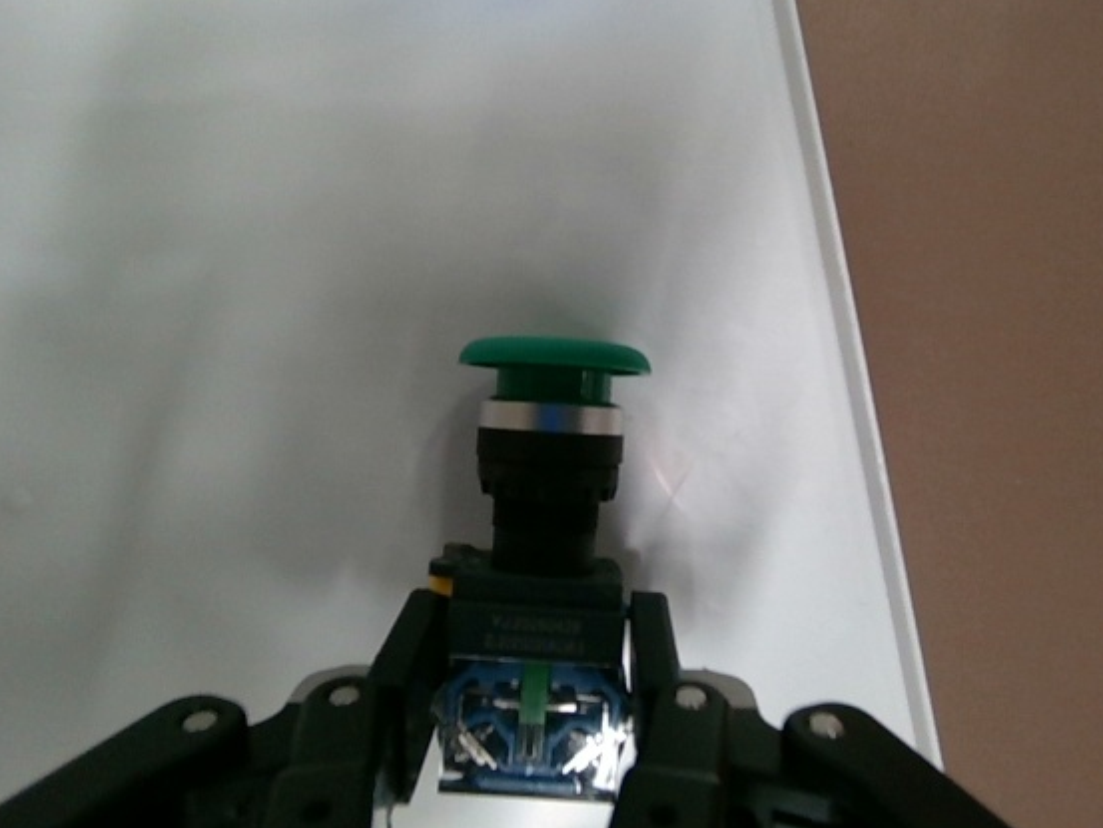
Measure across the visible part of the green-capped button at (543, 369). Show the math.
True size ≈ 3.2 cm
Edges: (477, 365), (634, 375)
Size in the image = √((634 − 477)² + (375 − 365)²) = 157 px
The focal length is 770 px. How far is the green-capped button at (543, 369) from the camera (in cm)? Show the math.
Depth = focal length × true size ÷ size in the image = 770 × 3.2 ÷ 157 = 15.7 cm
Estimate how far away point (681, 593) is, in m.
0.176
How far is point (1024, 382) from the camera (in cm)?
19.5
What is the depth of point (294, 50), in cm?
18.0
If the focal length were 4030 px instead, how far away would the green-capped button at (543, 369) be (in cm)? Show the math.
Depth = focal length × true size ÷ size in the image = 4030 × 3.2 ÷ 157 = 82.1 cm
